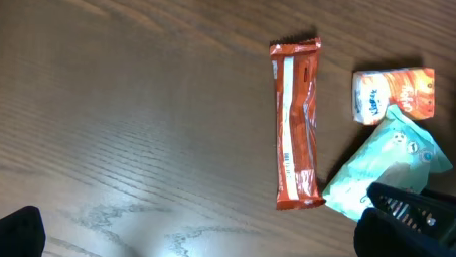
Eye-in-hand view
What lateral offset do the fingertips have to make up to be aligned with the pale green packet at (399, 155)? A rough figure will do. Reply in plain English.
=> Something like 20 cm right.
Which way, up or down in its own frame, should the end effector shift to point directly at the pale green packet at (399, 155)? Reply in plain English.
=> Shift down.
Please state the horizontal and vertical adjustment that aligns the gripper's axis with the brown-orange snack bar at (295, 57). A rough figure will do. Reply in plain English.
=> It's 10 cm right and 3 cm down.
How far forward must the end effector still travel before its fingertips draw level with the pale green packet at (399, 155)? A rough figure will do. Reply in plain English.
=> 19 cm.
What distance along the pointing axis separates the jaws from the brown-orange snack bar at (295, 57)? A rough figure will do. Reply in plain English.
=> Close to 26 cm.
